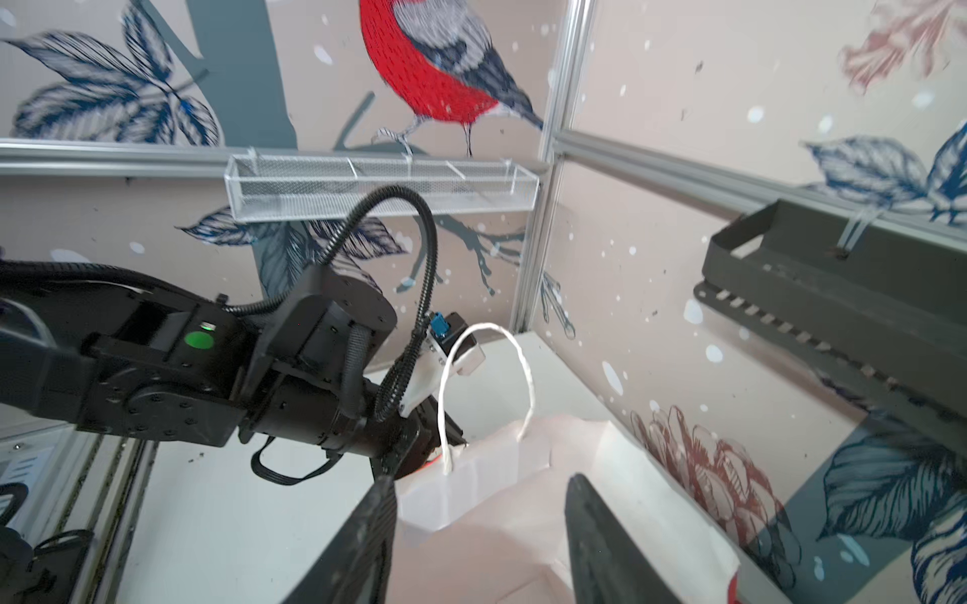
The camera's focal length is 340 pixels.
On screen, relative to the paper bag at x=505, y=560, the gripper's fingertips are higher.
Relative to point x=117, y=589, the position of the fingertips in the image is higher.
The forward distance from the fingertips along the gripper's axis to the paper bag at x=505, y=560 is 145 mm.
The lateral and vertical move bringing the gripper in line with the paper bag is 28 mm to the right and 316 mm down.
